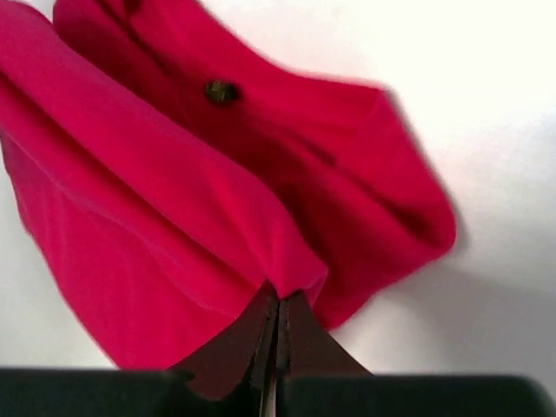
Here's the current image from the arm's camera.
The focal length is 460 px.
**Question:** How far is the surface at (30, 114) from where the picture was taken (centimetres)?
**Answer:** Roughly 18.4 centimetres.

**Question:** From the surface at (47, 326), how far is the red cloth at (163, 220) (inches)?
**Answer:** About 12.9 inches.

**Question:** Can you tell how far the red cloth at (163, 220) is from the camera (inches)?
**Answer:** 6.6 inches or so.

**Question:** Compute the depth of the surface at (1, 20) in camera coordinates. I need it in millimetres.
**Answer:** Maybe 195 millimetres.

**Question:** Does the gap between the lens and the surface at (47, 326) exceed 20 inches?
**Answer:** No.

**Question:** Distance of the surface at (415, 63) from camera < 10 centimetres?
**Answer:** No.

